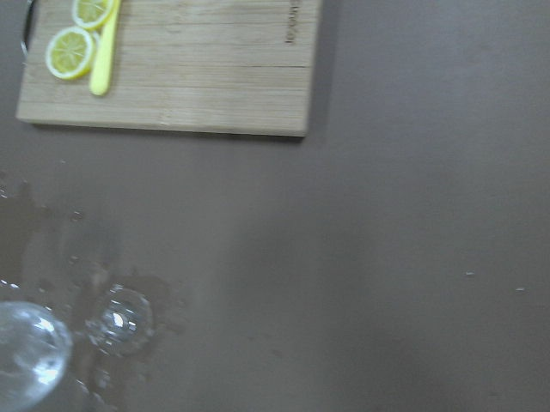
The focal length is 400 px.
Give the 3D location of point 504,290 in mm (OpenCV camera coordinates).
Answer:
(194, 73, 338)

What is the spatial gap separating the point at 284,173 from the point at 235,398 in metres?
0.220

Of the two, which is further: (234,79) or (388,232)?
(234,79)

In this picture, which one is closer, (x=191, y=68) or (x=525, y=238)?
(x=525, y=238)

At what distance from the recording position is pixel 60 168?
44.6cm

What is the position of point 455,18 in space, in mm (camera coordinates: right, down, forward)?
(167, -174, 369)

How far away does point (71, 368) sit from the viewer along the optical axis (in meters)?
0.416

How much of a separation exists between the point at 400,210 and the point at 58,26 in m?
0.422

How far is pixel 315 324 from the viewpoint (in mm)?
368

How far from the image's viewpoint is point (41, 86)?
0.441 metres

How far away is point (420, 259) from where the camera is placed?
354mm

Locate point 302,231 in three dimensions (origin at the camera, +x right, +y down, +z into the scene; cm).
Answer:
(2.6, 2.5, 37.9)

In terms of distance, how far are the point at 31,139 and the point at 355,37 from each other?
1.239 ft

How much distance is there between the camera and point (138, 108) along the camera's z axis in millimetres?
413

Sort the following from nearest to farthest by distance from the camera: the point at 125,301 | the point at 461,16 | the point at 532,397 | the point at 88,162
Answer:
the point at 532,397
the point at 461,16
the point at 125,301
the point at 88,162

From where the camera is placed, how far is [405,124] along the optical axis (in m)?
0.369

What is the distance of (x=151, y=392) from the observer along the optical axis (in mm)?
395

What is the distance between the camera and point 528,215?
1.113 feet

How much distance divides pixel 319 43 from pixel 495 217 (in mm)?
231

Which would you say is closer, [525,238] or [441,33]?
[525,238]

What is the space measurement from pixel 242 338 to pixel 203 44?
296mm

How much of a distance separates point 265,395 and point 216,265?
0.130 meters

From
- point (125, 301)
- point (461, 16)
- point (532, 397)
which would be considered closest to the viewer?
point (532, 397)
